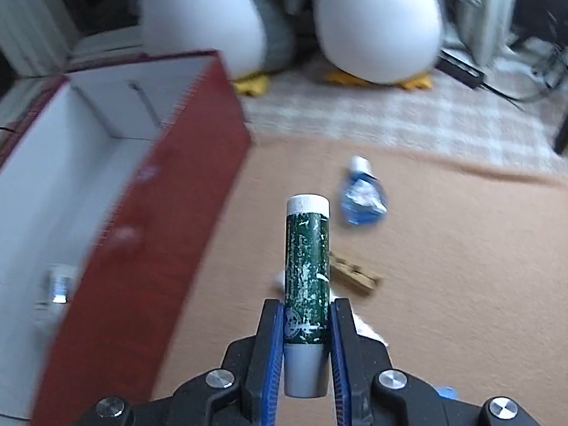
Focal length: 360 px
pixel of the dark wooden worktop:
No dark wooden worktop in this image.
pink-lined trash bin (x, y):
Not visible.
